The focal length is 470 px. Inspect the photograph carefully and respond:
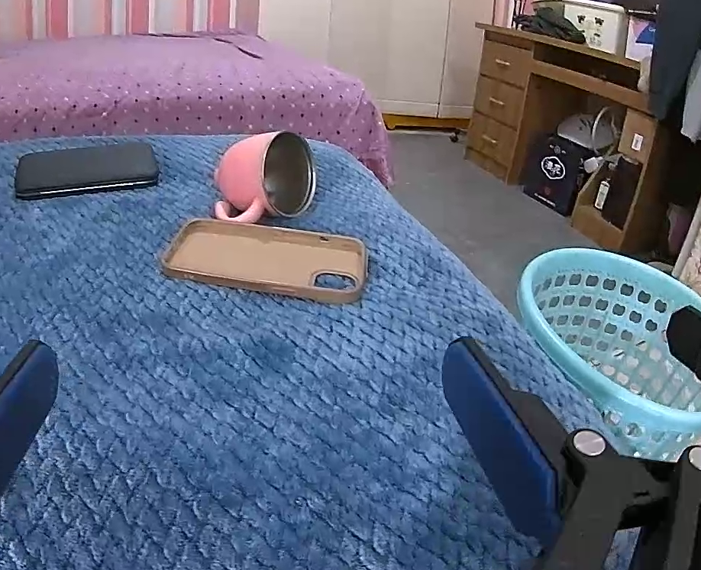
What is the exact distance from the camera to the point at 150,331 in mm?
268

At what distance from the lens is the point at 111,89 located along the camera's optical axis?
927 millimetres

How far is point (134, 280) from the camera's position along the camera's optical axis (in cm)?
30.8

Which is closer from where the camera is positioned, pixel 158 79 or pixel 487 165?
pixel 158 79

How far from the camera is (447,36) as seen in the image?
2587mm

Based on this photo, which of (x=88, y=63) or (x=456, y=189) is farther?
(x=456, y=189)

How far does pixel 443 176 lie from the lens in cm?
215.2

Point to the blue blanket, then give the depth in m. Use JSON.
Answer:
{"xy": [170, 451], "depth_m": 0.201}

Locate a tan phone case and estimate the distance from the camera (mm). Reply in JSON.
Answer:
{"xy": [263, 259], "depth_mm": 353}

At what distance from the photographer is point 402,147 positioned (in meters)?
2.472

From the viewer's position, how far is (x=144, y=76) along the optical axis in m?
1.005

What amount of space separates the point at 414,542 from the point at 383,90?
2.736 metres

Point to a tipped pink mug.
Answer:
(266, 178)

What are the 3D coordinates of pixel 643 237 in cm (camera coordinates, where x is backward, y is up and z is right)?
(-165.4, 13.6, 121.1)

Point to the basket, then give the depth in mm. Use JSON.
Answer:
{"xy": [607, 329], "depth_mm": 476}

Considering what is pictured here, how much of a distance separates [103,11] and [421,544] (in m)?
3.064

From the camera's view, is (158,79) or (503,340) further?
(158,79)

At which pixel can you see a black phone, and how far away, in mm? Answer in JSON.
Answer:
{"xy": [85, 170], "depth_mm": 411}

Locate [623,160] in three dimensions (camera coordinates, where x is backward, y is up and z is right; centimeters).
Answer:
(-157.7, 42.2, 109.1)

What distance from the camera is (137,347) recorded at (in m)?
0.255

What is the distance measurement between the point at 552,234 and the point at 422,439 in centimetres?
172.5

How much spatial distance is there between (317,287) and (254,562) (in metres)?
0.192
